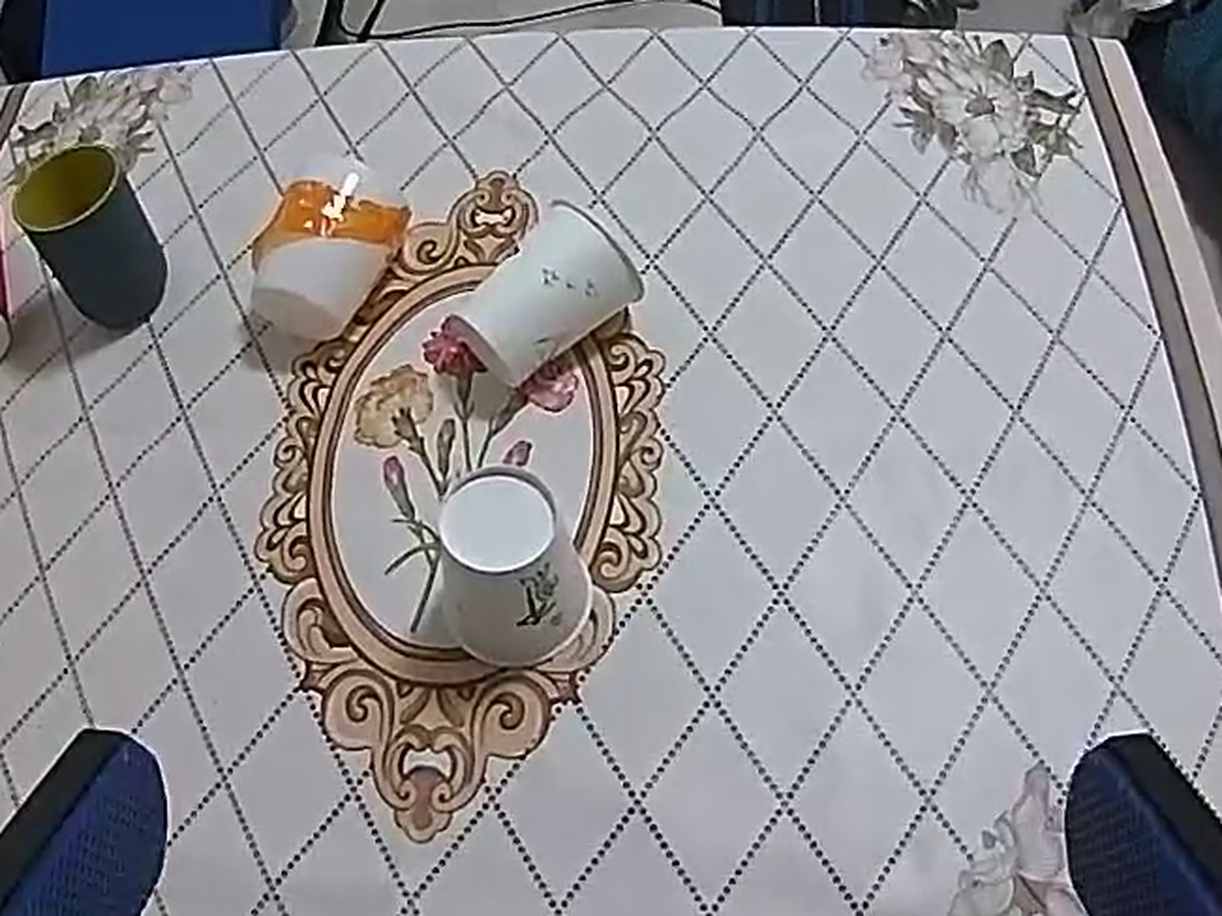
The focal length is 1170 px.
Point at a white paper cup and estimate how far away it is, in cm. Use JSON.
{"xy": [573, 274], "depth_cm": 60.7}
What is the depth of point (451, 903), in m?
0.493
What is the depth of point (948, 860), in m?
0.488
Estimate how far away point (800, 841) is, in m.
0.498
